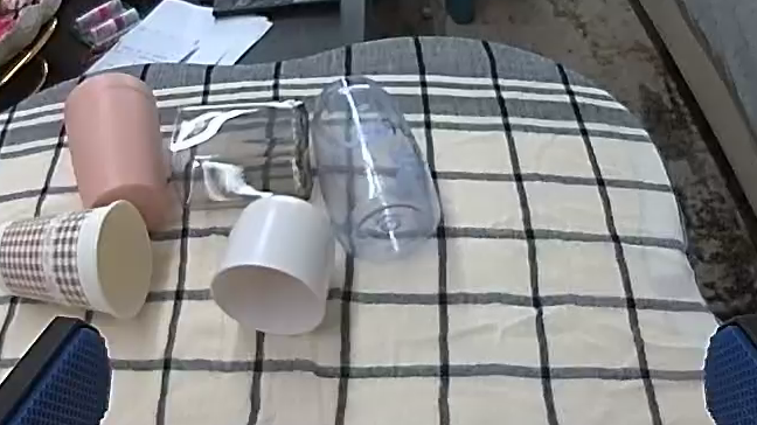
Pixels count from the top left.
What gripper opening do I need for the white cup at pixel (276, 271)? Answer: approx. 6.0 cm
